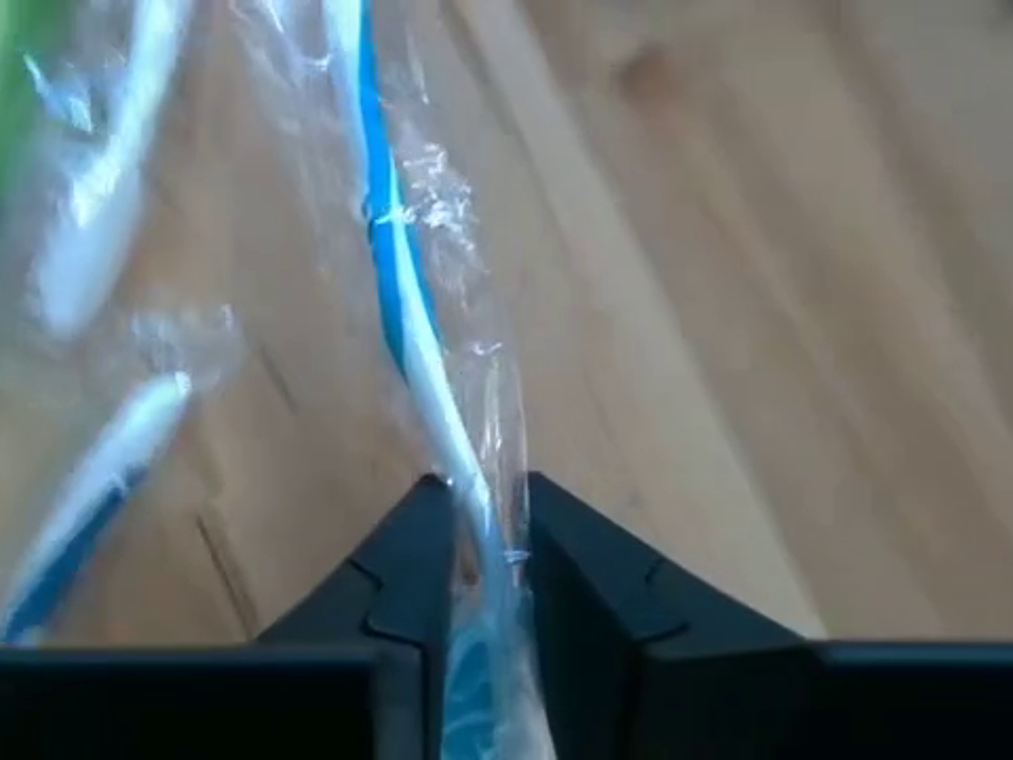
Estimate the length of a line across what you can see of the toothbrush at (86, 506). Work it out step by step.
Actual size ≈ 1.1 cm
Edge pixels: (60, 489), (112, 522)
Size in the image = sqrt((112 - 60)^2 + (522 - 489)^2) = 62 px
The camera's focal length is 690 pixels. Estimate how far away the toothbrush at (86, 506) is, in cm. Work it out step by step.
Distance = focal length * actual size / size in the image = 690 * 1.1 / 62 = 12.2 cm
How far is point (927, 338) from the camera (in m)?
0.12
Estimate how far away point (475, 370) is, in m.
0.12
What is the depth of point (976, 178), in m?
0.12
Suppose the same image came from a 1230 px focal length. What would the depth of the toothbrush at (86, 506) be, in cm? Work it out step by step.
Distance = focal length * actual size / size in the image = 1230 * 1.1 / 62 = 21.8 cm
